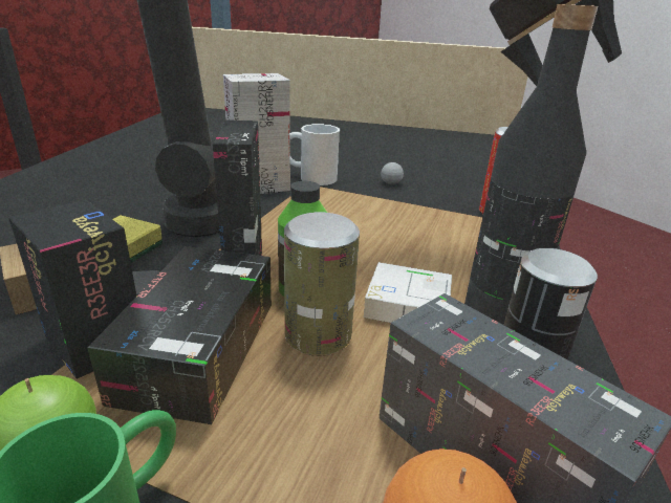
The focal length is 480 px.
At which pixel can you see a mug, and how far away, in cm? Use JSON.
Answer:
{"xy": [81, 459], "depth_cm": 30.0}

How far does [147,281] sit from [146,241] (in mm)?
109

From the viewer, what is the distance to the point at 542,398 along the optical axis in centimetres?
28.3

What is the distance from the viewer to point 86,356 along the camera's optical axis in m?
0.410

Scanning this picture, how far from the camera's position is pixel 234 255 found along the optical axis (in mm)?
488

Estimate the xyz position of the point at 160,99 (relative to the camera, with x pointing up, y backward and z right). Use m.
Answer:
(0.188, -0.591, -0.215)

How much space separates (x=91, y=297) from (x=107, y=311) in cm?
2.1

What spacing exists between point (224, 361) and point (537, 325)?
244 mm

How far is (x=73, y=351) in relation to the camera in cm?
40.0

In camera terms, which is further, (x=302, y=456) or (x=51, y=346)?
(x=51, y=346)

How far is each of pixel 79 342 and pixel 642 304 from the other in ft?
6.752

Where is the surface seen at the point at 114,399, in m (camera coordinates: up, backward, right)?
(-0.117, -0.380, -0.175)

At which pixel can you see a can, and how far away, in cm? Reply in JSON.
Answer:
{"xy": [320, 282], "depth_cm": 40.8}

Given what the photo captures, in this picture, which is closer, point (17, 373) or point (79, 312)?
point (79, 312)

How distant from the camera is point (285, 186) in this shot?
0.811 metres

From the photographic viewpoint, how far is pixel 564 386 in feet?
0.961

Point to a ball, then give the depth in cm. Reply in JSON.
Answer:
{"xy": [392, 173], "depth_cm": 84.0}

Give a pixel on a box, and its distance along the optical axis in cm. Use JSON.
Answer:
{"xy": [74, 275], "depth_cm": 37.7}

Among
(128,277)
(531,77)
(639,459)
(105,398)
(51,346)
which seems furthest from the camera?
(531,77)

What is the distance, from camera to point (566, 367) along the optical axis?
0.308 meters

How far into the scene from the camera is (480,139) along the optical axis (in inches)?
45.95
